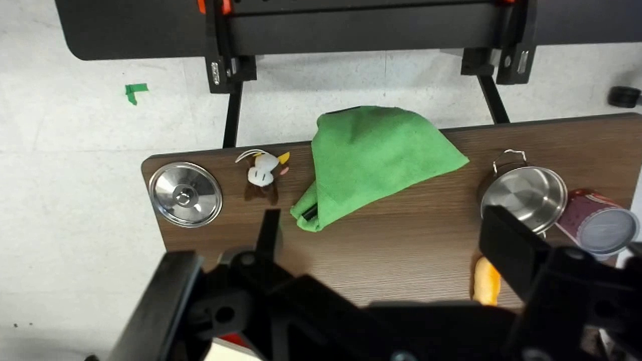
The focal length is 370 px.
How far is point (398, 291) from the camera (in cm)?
54.2
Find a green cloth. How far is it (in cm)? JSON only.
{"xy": [382, 151], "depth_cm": 42.8}
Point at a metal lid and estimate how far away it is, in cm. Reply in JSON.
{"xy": [186, 194], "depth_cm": 49.8}
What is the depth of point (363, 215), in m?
0.489
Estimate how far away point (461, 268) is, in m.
0.516
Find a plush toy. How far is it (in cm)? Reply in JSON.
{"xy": [268, 166], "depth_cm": 45.1}
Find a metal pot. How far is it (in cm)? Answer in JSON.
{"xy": [522, 187], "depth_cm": 44.2}
